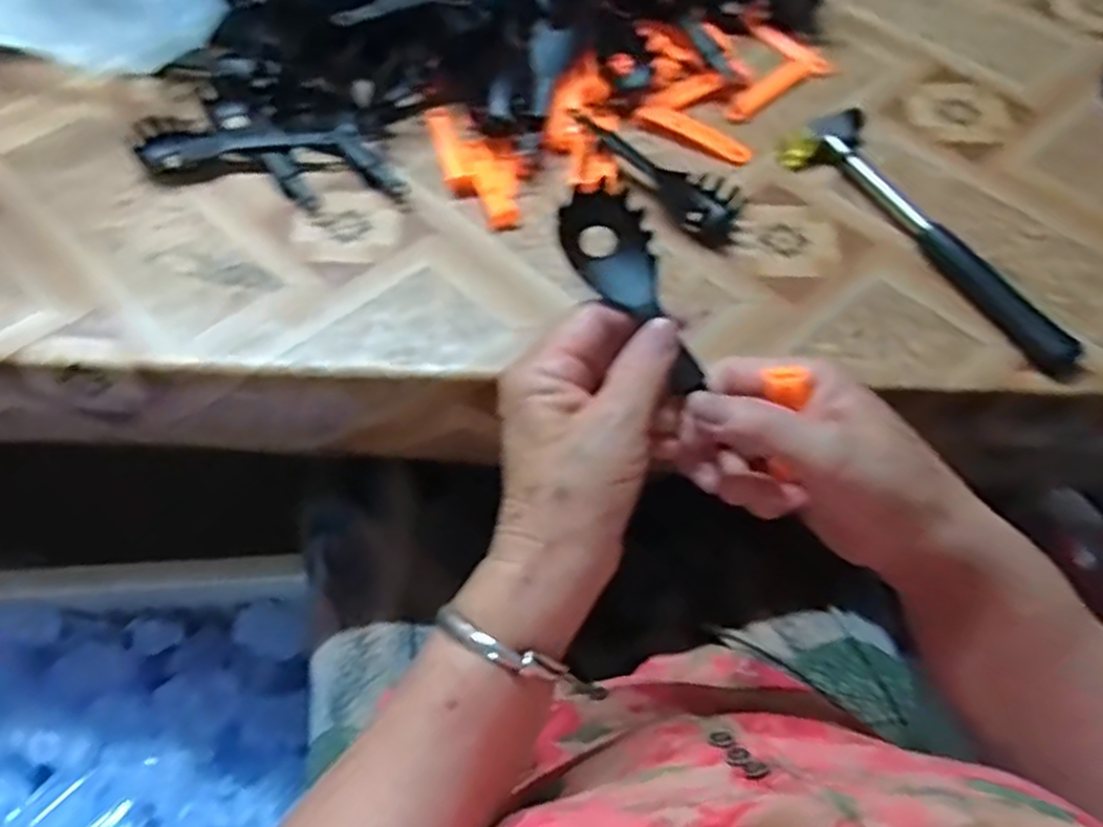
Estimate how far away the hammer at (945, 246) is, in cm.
46.9
